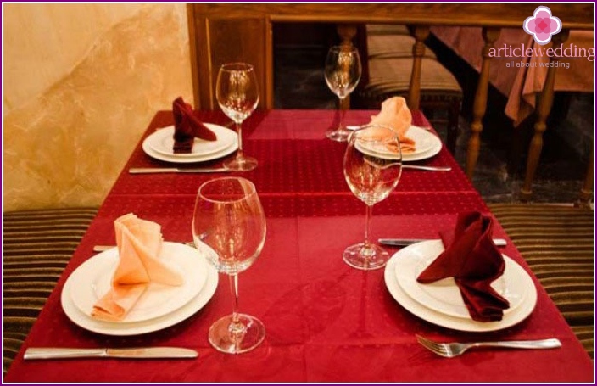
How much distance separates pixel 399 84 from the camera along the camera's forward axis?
9.55 feet

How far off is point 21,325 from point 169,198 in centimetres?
44

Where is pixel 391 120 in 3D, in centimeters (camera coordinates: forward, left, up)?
(136, -22, 17)

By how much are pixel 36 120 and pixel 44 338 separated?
1.32 m

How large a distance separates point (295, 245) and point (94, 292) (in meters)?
0.34

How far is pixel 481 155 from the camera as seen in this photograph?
3352 millimetres

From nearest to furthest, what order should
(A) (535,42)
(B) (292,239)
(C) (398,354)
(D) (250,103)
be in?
(C) (398,354), (B) (292,239), (D) (250,103), (A) (535,42)

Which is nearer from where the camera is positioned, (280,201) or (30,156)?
(280,201)

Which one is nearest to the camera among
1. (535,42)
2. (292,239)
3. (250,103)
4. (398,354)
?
(398,354)

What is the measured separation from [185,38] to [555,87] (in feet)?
6.57

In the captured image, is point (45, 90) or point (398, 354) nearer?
point (398, 354)

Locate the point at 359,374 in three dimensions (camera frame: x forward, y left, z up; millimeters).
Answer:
(729, -76, -226)

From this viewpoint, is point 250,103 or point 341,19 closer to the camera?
point 250,103

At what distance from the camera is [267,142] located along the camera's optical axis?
147 centimetres

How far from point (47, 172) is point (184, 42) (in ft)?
2.16

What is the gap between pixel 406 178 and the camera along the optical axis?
1.27 metres

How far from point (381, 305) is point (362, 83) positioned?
7.43ft

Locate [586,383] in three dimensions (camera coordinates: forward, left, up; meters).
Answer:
(0.71, -0.35, -0.23)

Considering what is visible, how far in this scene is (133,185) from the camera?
1.23 m

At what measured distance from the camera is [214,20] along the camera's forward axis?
1837 millimetres

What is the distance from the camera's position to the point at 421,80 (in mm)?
2955

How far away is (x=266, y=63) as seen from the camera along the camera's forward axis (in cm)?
193

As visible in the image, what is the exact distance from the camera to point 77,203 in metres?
2.12
